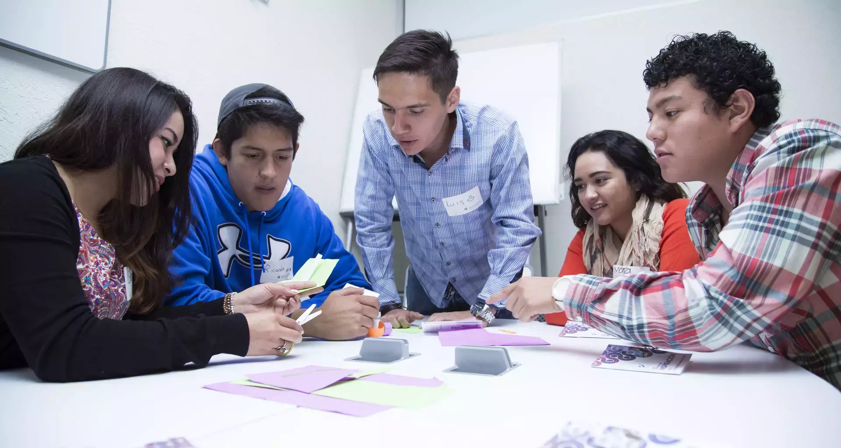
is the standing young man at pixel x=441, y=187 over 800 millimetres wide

nope

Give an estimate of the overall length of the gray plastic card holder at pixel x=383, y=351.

112 millimetres

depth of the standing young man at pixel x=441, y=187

1617 millimetres

